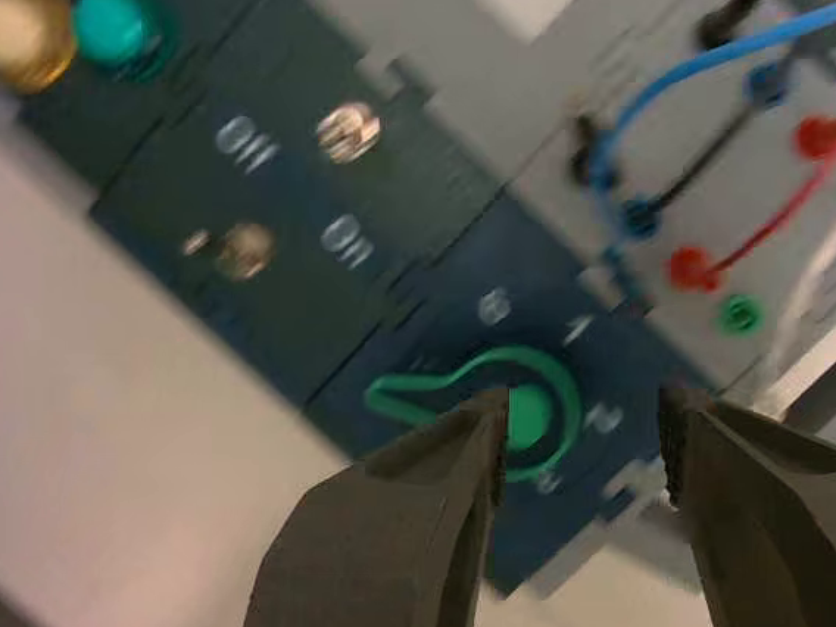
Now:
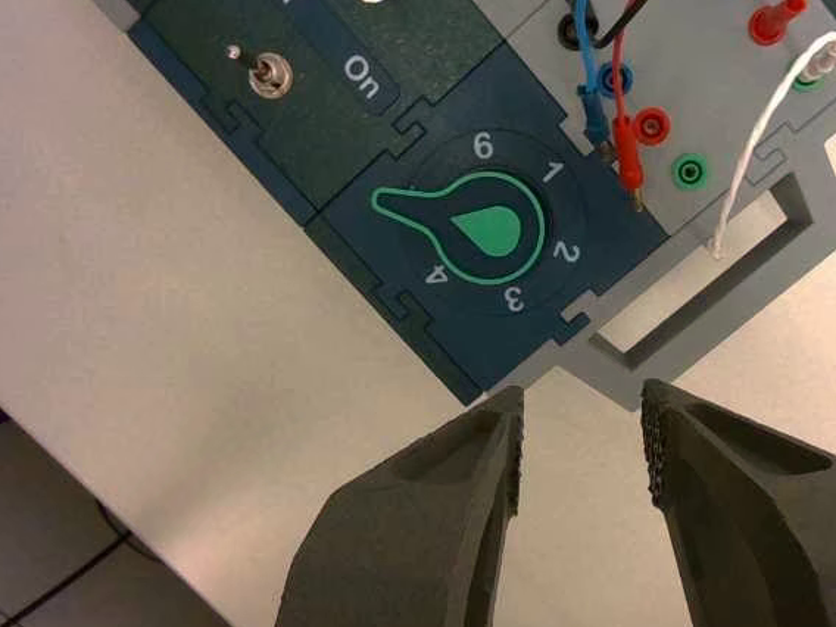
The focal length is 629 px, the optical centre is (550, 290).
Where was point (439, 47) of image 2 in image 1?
[432, 201]
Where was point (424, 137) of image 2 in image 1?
[424, 304]
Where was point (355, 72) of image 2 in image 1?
[338, 240]
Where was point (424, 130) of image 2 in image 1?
[423, 296]
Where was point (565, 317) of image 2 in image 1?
[610, 491]
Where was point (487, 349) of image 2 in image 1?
[521, 534]
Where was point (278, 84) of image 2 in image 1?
[255, 258]
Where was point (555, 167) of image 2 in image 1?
[577, 326]
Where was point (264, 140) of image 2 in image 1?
[245, 322]
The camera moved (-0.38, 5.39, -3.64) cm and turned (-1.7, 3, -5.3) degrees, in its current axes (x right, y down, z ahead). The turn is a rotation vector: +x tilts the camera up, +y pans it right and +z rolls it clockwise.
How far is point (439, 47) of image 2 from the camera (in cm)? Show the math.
Match in image 1: (432, 201)
Lens distortion: small
With the camera's turn undone = (432, 201) rotated by (1.7, -3, 5.3) degrees = (407, 169)
Disparity in y = 169 − 47 = 122 px
Pixels from centre = 169 − 290 = -121 px
Depth = (focal length × move down − pixels from centre × move ahead) ÷ disparity = (629 × 5.39 − (-121) × (-3.64)) ÷ 122 = (3390.31 − 440.44) ÷ 122 = 2949.87 ÷ 122 = 24.2 cm
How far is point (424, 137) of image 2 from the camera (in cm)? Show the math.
Match in image 1: (424, 304)
Lens distortion: small
With the camera's turn undone = (424, 304) rotated by (1.7, -3, 5.3) degrees = (389, 272)
Disparity in y = 272 − 137 = 135 px
Pixels from centre = 272 − 290 = -18 px
Depth = (focal length × move down − pixels from centre × move ahead) ÷ disparity = (629 × 5.39 − (-18) × (-3.64)) ÷ 135 = (3390.31 − 65.52) ÷ 135 = 3324.79 ÷ 135 = 24.6 cm
